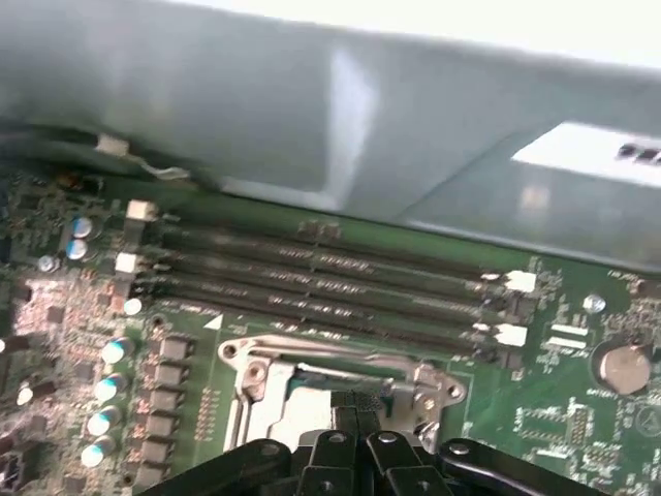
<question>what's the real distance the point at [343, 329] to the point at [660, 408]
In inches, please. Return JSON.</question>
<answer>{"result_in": 5.5}</answer>
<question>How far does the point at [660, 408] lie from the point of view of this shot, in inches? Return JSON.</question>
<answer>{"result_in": 6.8}</answer>
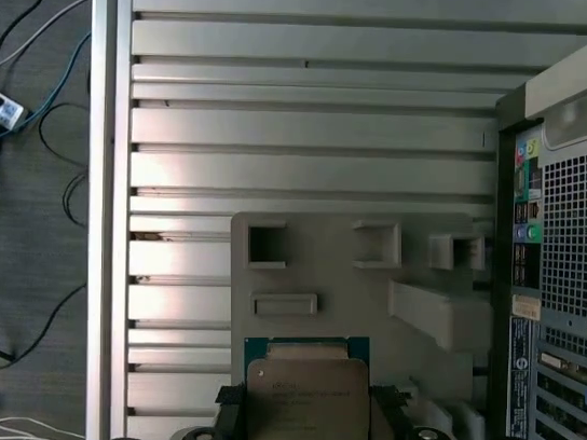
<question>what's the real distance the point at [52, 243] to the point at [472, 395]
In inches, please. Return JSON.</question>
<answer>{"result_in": 45.2}</answer>
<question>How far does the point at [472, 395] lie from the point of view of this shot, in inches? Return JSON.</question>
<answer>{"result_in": 15.1}</answer>
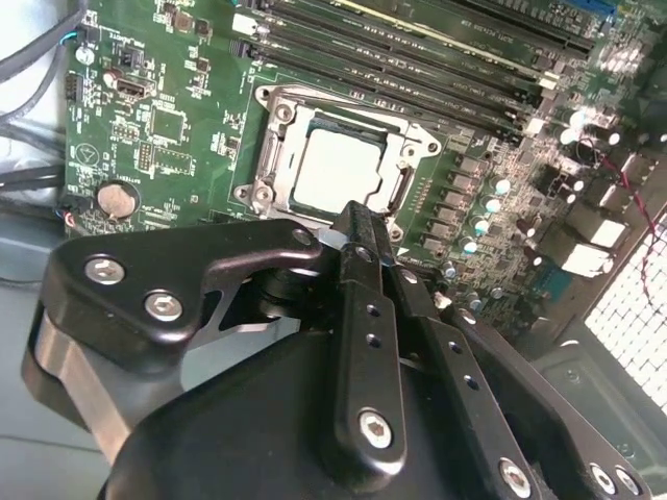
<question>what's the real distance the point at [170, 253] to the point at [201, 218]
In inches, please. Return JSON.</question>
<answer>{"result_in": 6.8}</answer>
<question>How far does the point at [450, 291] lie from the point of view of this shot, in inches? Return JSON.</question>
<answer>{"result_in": 10.1}</answer>
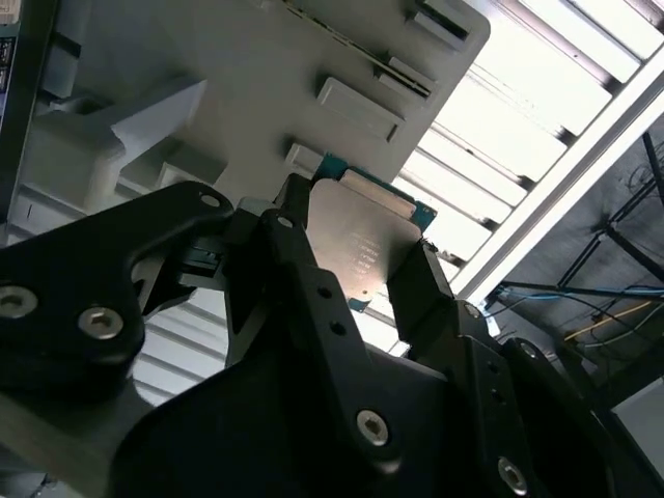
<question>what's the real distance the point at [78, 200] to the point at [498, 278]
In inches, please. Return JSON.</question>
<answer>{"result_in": 11.9}</answer>
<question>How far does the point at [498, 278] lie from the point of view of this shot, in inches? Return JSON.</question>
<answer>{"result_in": 13.3}</answer>
